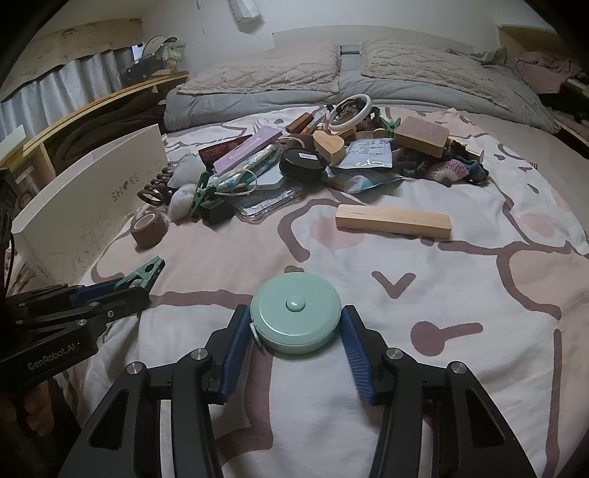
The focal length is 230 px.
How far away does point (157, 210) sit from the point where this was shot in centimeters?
around 26.3 centimeters
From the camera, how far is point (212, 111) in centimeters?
around 73.8 centimeters
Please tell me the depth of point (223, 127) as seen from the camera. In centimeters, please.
around 51.8 centimeters
